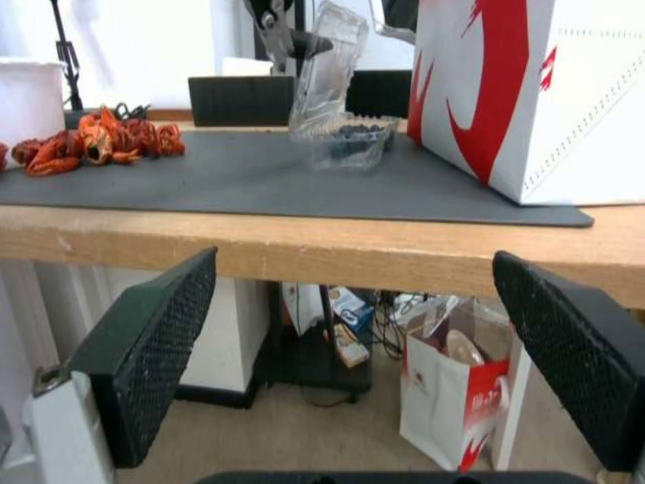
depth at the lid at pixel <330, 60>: 32.7 centimeters
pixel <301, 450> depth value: 104.8 centimeters
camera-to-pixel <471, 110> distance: 31.9 centimeters
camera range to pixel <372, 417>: 114.0 centimeters
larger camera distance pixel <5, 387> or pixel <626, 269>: Pixel <5, 387>
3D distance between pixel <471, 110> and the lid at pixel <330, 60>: 14.3 centimeters
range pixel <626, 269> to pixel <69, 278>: 133.2 centimeters
